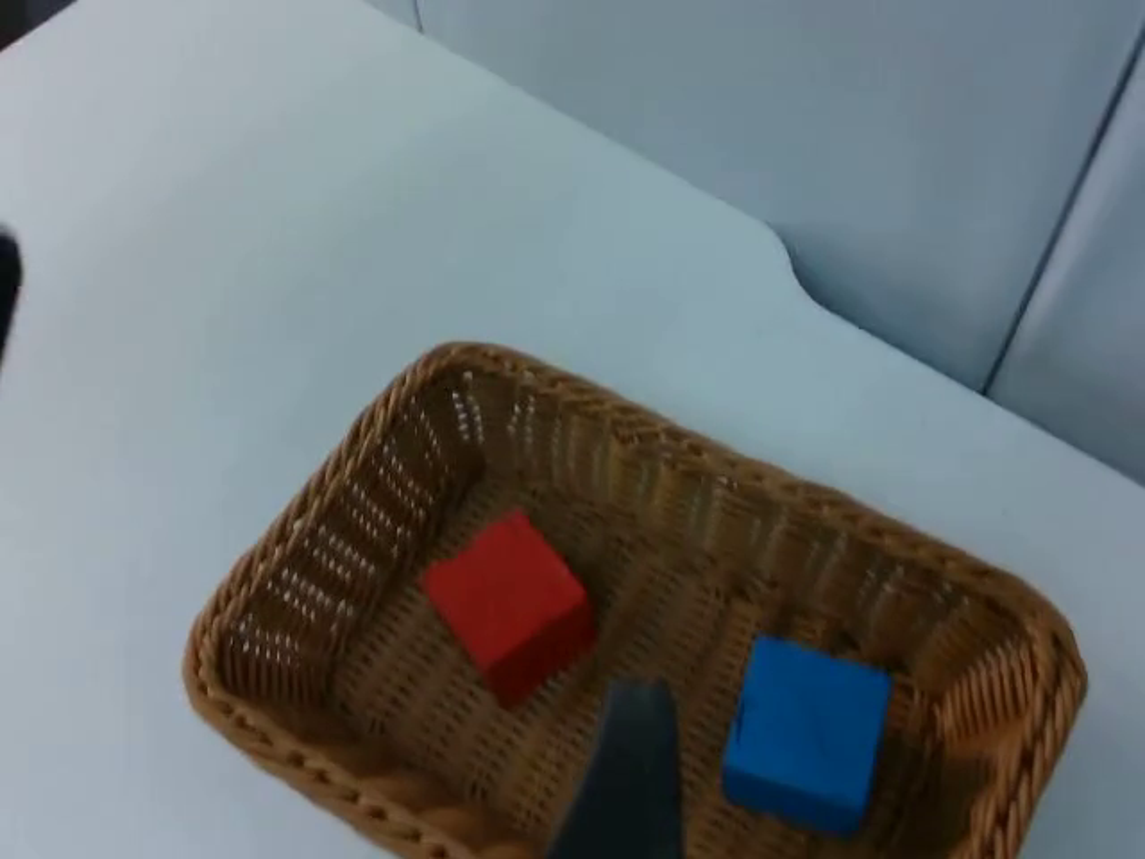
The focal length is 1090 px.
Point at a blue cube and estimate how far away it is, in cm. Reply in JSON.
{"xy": [805, 738], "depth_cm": 37.9}
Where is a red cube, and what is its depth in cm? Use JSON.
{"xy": [510, 600], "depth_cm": 41.6}
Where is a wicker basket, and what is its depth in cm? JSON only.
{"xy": [324, 666], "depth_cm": 46.0}
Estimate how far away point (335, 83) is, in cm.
66.5
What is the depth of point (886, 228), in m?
0.524
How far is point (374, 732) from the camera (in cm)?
44.7
